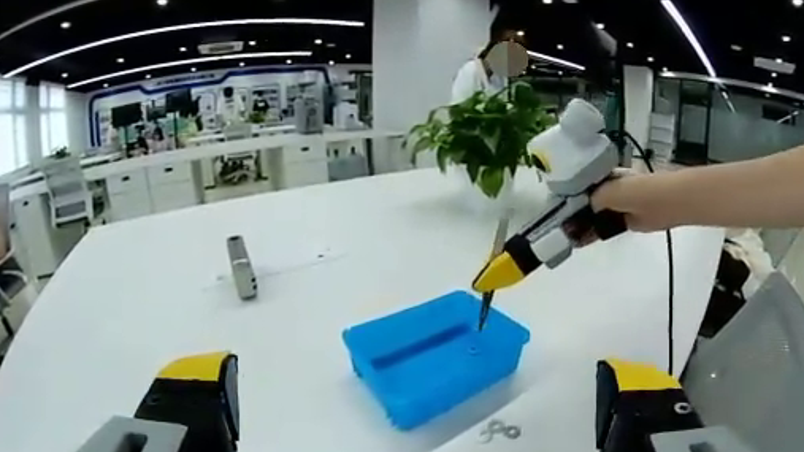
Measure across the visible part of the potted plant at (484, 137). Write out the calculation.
Real size ~ 21.5 cm
Endpoints: (455, 105), (515, 170)
Size in the image = sqrt((515 - 455)**2 + (170 - 105)**2) = 88 px
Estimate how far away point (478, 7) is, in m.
3.090
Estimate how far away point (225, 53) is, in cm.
447.5
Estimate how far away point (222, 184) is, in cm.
400.6
